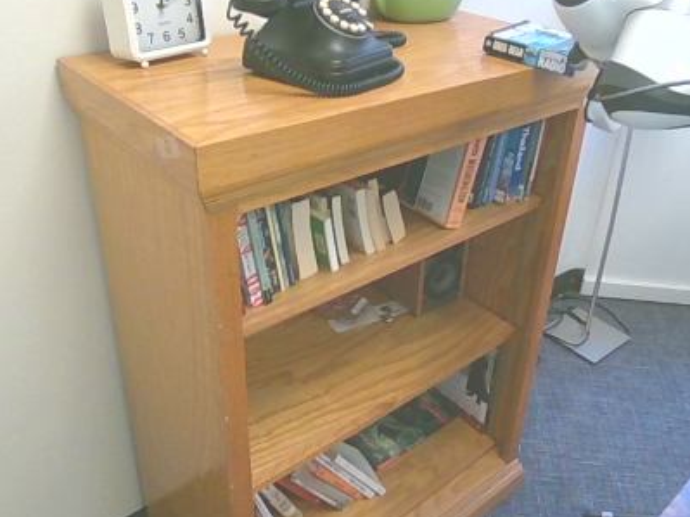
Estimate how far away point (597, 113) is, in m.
0.911
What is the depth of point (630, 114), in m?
0.744
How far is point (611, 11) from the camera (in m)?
0.757
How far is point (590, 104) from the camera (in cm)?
90.0
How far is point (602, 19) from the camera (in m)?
0.767
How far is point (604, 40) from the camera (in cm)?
80.3
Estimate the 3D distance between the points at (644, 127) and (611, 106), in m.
0.043
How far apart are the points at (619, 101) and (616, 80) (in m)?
0.023
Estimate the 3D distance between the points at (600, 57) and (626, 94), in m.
0.141
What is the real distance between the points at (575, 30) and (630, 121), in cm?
12.9
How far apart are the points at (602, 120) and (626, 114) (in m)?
0.175
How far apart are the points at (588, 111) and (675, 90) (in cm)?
19.6
